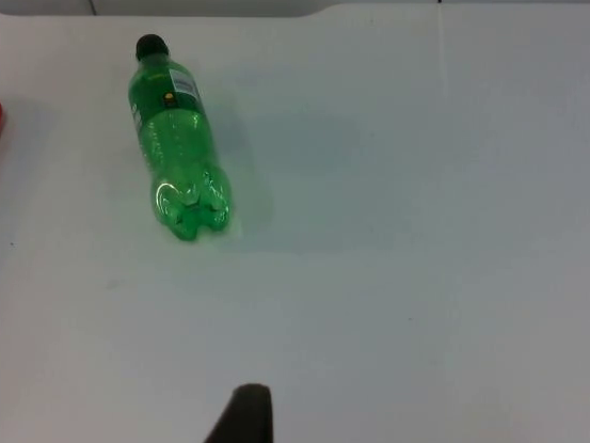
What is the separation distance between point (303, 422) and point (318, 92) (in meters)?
0.34

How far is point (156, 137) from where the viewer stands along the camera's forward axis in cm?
51.2

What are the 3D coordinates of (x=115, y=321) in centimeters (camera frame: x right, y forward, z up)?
(-12.9, 46.7, -7.3)

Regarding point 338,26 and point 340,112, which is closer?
point 340,112

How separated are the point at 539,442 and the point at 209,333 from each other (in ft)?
0.74

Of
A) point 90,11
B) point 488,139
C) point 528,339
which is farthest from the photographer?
point 90,11

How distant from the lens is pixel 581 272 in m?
0.48

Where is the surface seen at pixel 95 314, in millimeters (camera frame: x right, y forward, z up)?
(-145, 472, -68)

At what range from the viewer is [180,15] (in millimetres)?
782

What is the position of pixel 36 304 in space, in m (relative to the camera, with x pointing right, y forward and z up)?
(-0.191, 0.480, -0.062)

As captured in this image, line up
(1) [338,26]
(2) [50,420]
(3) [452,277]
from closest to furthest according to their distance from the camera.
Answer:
(2) [50,420] < (3) [452,277] < (1) [338,26]

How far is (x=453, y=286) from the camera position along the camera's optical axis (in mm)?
477

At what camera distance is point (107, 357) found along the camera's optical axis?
1.468 ft

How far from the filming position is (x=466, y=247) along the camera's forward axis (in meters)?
0.50

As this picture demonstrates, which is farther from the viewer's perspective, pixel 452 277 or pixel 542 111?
pixel 542 111

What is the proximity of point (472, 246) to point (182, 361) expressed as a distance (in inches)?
9.23

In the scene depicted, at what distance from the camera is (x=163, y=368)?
44.0 cm

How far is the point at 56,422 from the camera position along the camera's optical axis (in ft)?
1.37

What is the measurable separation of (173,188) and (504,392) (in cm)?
27.0

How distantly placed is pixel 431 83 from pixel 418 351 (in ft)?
0.99

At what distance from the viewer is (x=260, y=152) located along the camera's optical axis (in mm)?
584

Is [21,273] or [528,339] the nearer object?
[528,339]

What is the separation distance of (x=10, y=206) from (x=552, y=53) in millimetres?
531
